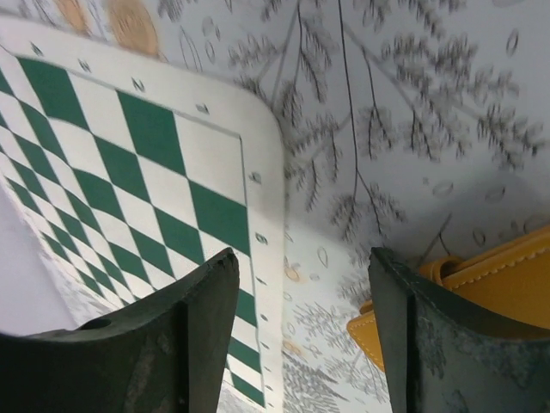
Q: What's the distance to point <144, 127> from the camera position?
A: 0.189 m
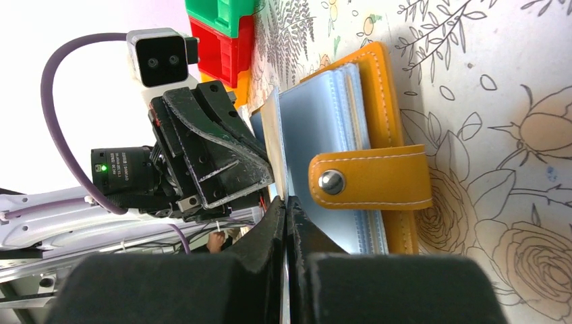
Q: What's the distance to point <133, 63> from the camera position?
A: 0.243 m
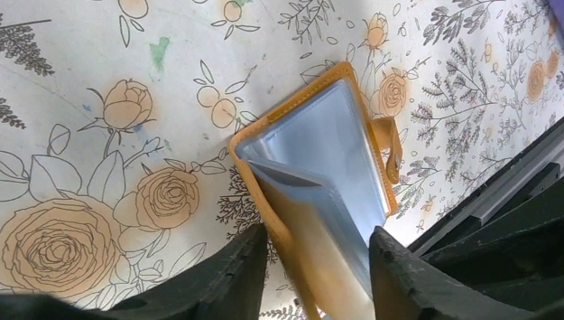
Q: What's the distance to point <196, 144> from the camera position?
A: 0.167 m
